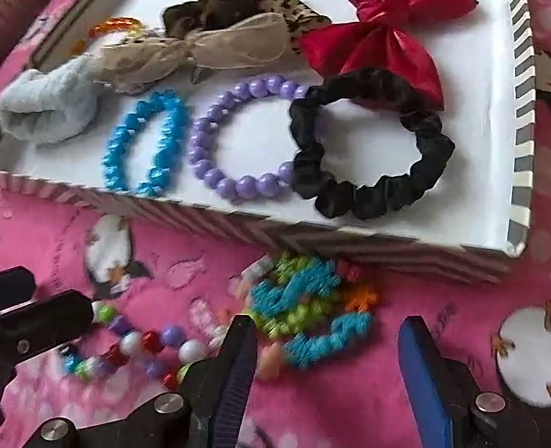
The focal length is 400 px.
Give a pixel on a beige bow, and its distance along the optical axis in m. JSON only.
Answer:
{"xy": [188, 49], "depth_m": 0.191}

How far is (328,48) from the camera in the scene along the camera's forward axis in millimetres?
168

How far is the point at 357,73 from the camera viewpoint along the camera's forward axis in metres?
0.15

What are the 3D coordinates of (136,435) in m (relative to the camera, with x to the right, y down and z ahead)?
(-0.029, 0.042, 0.068)

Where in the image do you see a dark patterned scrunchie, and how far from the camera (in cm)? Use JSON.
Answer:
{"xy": [214, 4], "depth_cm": 18.6}

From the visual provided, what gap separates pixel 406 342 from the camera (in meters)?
0.11

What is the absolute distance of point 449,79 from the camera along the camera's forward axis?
0.536 feet

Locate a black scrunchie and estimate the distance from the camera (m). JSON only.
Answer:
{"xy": [419, 162], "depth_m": 0.136}

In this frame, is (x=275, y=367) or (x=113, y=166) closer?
(x=275, y=367)

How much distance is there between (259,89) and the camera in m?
0.19

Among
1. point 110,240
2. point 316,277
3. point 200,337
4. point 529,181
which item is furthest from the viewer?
point 110,240

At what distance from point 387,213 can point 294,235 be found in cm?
4.2

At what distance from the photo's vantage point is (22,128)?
0.23m

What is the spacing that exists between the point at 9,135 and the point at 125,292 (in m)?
0.18

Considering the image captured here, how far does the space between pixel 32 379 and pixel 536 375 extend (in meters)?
0.23

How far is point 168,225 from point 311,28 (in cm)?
12.4

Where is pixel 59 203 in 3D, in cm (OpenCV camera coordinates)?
(-13.1, -1.2, 21.4)

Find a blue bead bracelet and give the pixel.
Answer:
[143, 143]

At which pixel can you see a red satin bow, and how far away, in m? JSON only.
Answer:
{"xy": [381, 22], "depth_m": 0.166}

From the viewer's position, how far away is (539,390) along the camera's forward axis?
10.3 cm

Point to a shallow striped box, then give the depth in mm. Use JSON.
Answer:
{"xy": [522, 155], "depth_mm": 108}

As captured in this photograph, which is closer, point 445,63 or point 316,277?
point 316,277

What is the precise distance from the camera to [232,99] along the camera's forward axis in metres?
0.19
